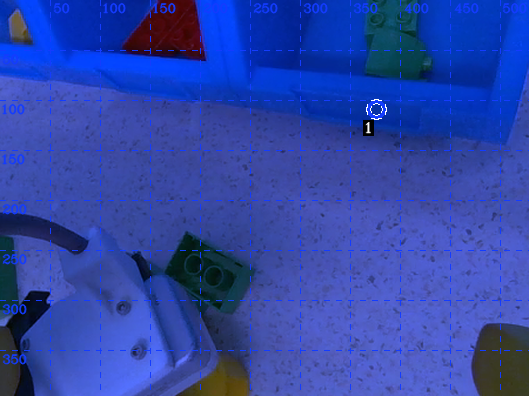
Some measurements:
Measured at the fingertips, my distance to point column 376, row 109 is 7.4in.
